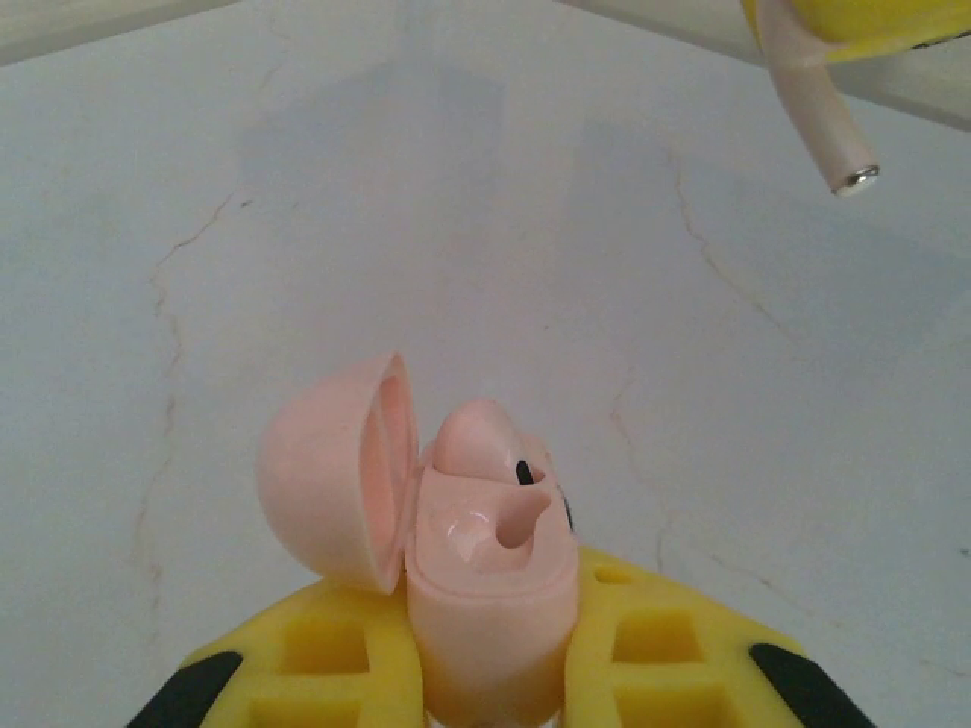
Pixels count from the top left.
Looking at this photo, what's the depth of the lid (meters)? 0.064
If I'm looking through this camera, how far away is the seated earbud (meters)? 0.087
I'm curious how wide the seated earbud is. (in meters) 0.013
What's the length of the vector from the lid at (339, 454) to the seated earbud at (480, 443) (meters)? 0.027
